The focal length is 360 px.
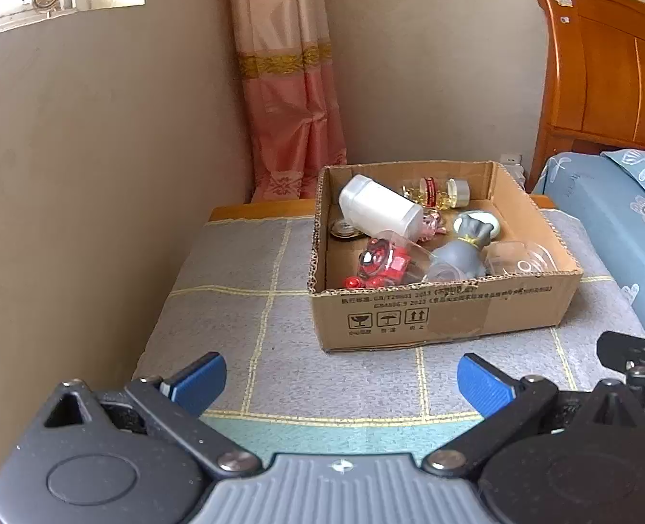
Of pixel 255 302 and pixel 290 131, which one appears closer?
pixel 255 302

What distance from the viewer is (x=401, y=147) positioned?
1174mm

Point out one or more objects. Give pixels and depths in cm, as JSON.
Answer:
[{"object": "cardboard box", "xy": [442, 304], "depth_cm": 28.5}]

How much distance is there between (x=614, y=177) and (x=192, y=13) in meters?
1.159

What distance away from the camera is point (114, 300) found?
0.390 m

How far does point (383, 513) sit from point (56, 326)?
1.223 ft

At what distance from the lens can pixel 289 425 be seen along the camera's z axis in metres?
0.274

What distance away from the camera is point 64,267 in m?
0.305

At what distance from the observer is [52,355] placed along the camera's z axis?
0.276 m

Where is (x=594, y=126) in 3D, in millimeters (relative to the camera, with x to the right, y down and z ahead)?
(856, -442, 830)

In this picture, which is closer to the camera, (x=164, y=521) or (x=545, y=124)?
(x=164, y=521)

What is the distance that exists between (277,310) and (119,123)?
0.320 metres

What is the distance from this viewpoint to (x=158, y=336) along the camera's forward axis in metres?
0.352

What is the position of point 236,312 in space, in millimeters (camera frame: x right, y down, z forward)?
(-93, 53, 375)

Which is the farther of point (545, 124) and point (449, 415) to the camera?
point (545, 124)

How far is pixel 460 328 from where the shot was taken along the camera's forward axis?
304 mm

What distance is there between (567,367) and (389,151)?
3.393 feet

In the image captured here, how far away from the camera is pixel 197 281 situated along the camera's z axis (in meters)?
0.418
